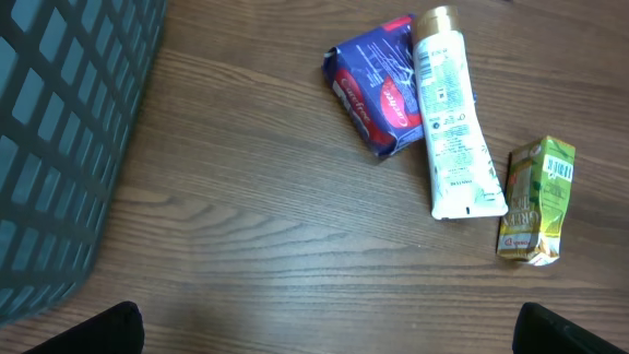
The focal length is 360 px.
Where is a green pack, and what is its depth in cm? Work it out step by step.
Pixel: (541, 174)
Edges: (527, 262), (546, 137)
Size in the image = √((546 - 527)² + (262 - 137)²) = 126 px
Real size ≈ 13.8 cm
Distance = focal length × real size / size in the image = 360 × 13.8 / 126 = 39.4 cm
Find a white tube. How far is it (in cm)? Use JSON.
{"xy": [467, 192], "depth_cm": 36.2}
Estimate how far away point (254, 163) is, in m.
0.379
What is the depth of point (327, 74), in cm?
40.7
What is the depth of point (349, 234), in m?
0.379
